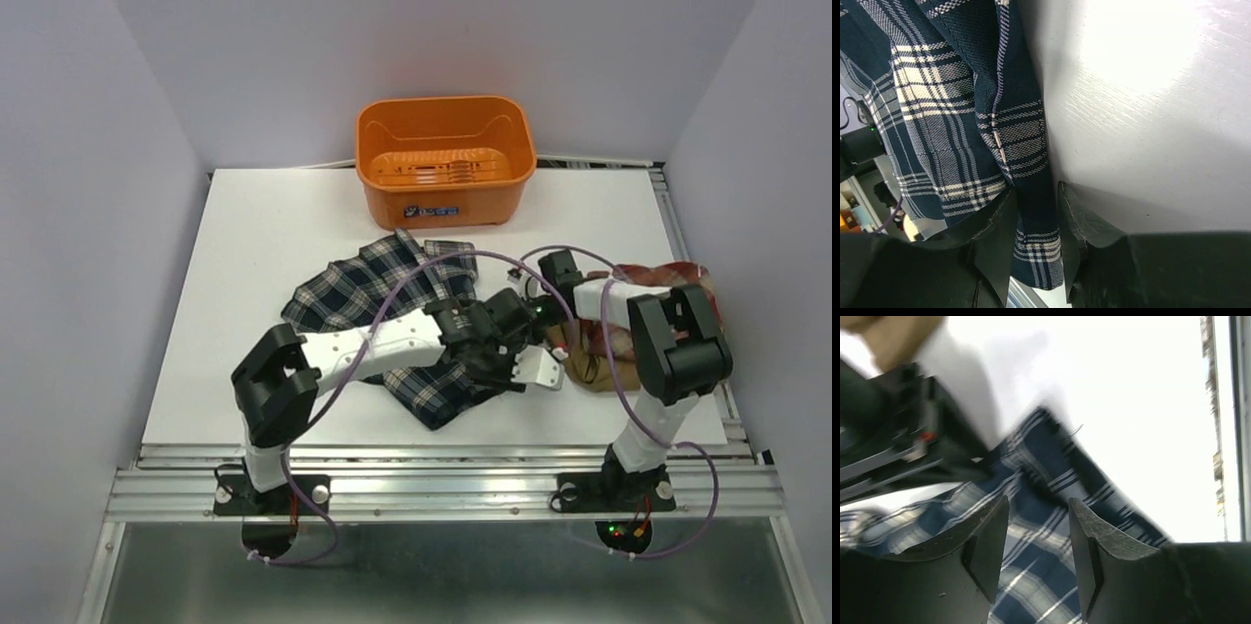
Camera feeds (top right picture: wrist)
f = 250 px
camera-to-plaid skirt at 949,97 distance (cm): 13.5
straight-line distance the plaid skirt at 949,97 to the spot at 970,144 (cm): 2.9
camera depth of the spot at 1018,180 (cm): 13.7
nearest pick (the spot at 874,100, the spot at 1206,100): spot at 1206,100
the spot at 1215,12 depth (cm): 6.2
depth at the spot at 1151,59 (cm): 7.9
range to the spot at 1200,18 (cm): 6.5
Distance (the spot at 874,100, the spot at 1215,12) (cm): 25.3
